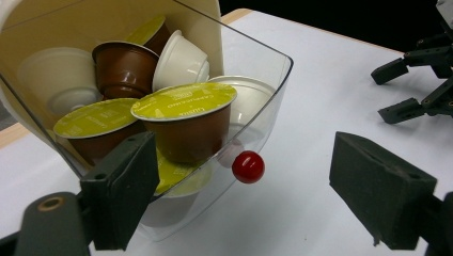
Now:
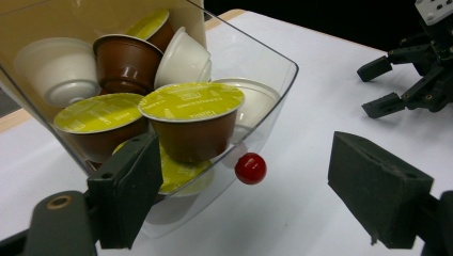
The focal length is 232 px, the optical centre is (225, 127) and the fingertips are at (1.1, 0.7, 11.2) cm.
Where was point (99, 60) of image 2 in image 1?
[98, 67]
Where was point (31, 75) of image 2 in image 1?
[34, 85]
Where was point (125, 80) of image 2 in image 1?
[124, 85]
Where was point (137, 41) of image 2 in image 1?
[133, 46]
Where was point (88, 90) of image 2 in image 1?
[88, 97]
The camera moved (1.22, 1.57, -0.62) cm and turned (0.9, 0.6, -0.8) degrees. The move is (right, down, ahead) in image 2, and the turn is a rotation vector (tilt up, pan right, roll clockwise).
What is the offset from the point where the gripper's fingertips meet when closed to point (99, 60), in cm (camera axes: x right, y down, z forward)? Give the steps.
Same point in image 1: (98, 67)
Lens distortion: small
With the camera's turn undone = (98, 67) rotated by (-0.9, -0.6, 0.8) degrees = (96, 69)
Shift in y = 69 − 60 = 9 px, too small to triangulate
Depth ≈ 16.2 cm
Right of the camera = (x − centre x) × depth ÷ focal length = (99 − 225) × 16.2 ÷ 232 = -8.8 cm
Down from the camera = (y − centre y) × depth ÷ focal length = (60 − 127) × 16.2 ÷ 232 = -4.7 cm
From the fingertips = (right, down, depth) − fingertips = (-8.8, -4.7, 16.2) − (1.1, 0.7, 11.2) = (-9.9, -5.4, 5.0) cm
Between the fingers? no
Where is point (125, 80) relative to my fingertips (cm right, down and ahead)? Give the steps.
Same point in image 1: (124, 85)
Lens distortion: small
With the camera's turn undone = (124, 85) rotated by (-0.9, -0.6, 0.8) degrees = (122, 87)
Shift in y = 87 − 80 = 7 px, too small to triangulate
Depth ≈ 15.8 cm
Right of the camera = (x − centre x) × depth ÷ focal length = (125 − 225) × 15.8 ÷ 232 = -6.8 cm
Down from the camera = (y − centre y) × depth ÷ focal length = (80 − 127) × 15.8 ÷ 232 = -3.2 cm
From the fingertips = (right, down, depth) − fingertips = (-6.8, -3.2, 15.8) − (1.1, 0.7, 11.2) = (-7.9, -3.9, 4.6) cm
Between the fingers? no
